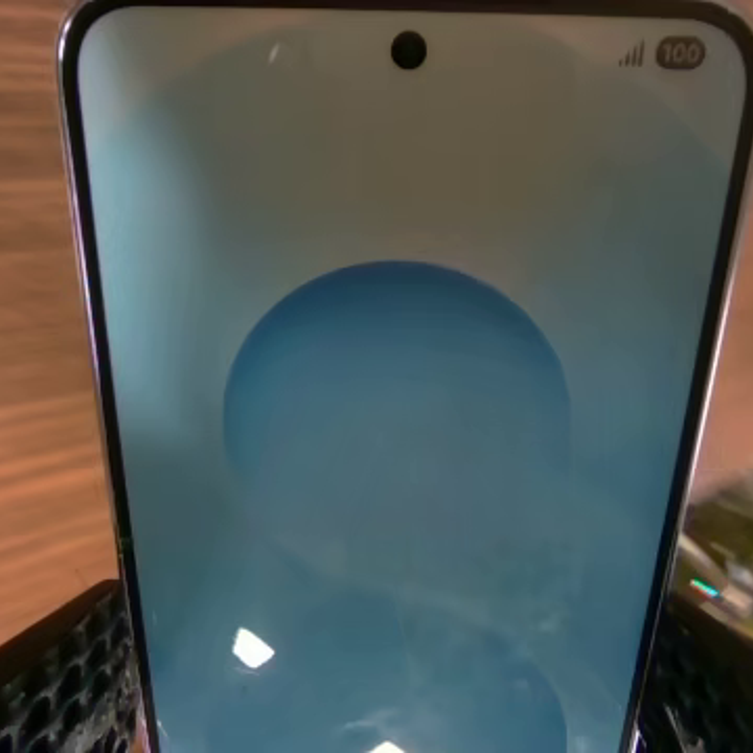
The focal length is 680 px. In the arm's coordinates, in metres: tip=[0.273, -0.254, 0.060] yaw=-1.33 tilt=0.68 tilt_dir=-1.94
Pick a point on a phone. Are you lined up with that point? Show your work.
Phone: at (408, 191)
Where the gripper would land if lowered vertically: (387, 618)
Error right in the picture ~ 0.015 m
Error up in the picture ~ 0.053 m
Picture right, in the arm's axes = (cos(yaw), sin(yaw)) = (cos(-1.33), sin(-1.33)) = (0.238, -0.971)
Picture up, in the arm's axes = (-sin(yaw), cos(yaw)) = (0.971, 0.238)
Move = error right * picture right + error up * picture up = 0.015 * (0.238, -0.971) + 0.053 * (0.971, 0.238) = (0.055, -0.002) m
Target = tip + move = (0.273, -0.254) + (0.055, -0.002) = (0.328, -0.256) m
Distance to move = sqrt(0.055**2 + (-0.002)**2) = 0.055 m
Lined up (within 0.02 m)? 0.055 >= 0.02, so no
